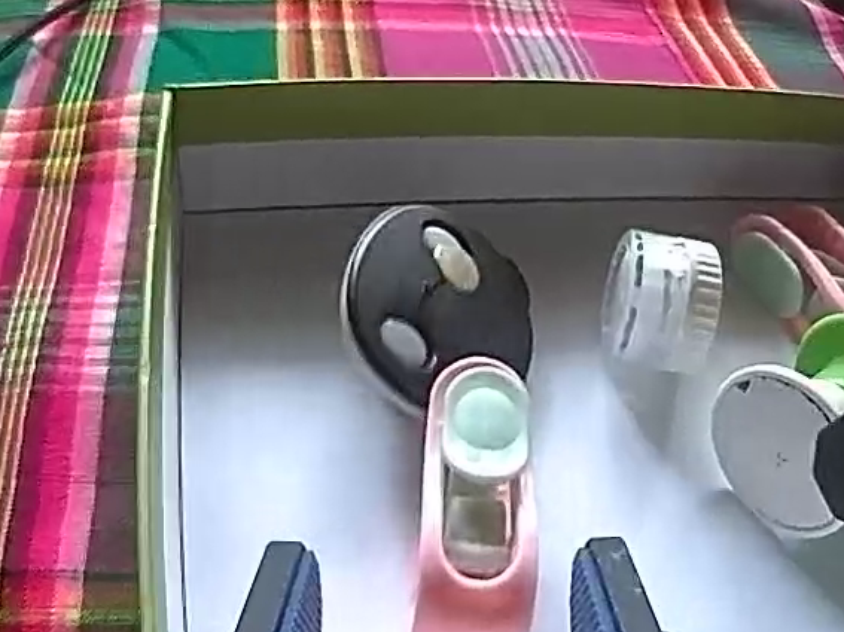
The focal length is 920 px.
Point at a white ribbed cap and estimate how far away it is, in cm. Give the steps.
Position in the image: (661, 296)
Opposite edges: (652, 372), (673, 235)
Size in the image = sqrt((673 - 652)^2 + (372 - 235)^2) = 139 px
Actual size ≈ 2.7 cm
Distance from the camera = focal length * actual size / size in the image = 920 * 2.7 / 139 = 17.9 cm
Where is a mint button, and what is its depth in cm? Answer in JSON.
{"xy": [484, 430], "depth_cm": 14.7}
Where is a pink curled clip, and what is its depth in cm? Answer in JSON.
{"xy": [825, 266], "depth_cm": 19.1}
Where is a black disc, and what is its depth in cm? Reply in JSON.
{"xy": [438, 296], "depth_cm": 16.4}
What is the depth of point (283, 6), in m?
0.269
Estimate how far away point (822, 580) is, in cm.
16.0
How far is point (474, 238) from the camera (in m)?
0.180
